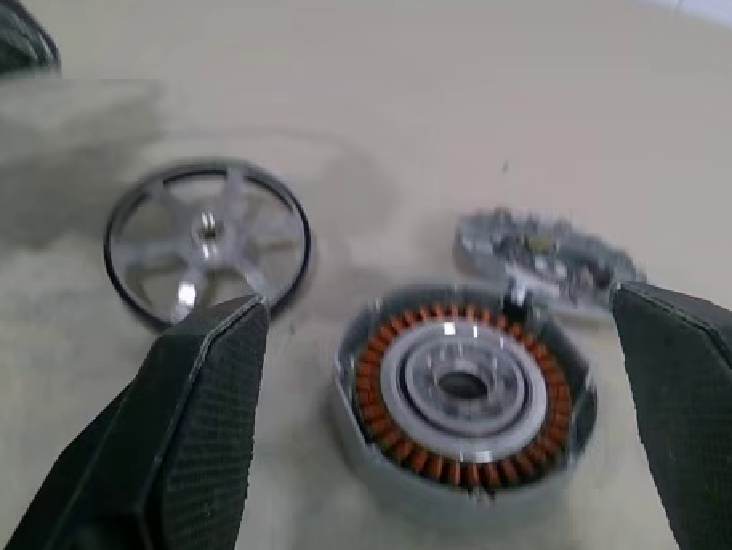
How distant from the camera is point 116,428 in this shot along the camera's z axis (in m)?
0.067

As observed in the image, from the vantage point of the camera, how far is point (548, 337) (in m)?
0.239

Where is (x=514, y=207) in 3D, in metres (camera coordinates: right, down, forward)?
(0.082, -0.037, 0.345)

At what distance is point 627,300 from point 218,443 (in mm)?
64

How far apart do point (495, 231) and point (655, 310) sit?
0.773ft

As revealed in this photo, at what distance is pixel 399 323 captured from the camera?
0.241 metres

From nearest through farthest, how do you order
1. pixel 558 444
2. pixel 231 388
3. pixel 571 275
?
pixel 231 388
pixel 558 444
pixel 571 275

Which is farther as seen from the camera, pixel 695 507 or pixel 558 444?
pixel 558 444

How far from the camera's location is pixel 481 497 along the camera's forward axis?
0.195 m

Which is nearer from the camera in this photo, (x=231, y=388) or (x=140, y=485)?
(x=140, y=485)

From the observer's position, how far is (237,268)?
0.285 metres

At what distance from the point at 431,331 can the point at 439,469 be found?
52mm

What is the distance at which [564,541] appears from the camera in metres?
0.203

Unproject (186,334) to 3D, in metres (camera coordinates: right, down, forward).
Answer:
(-0.023, 0.008, 0.082)

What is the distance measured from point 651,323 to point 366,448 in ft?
0.429

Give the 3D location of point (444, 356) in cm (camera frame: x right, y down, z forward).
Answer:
(2.8, 2.9, 22.7)

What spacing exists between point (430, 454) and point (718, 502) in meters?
0.131

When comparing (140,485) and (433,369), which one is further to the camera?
(433,369)

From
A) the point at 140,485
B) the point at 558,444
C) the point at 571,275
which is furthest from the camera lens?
the point at 571,275

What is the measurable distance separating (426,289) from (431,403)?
54mm

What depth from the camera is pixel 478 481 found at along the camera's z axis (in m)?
0.197

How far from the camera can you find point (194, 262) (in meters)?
0.282

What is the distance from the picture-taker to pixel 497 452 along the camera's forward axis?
19.9 centimetres
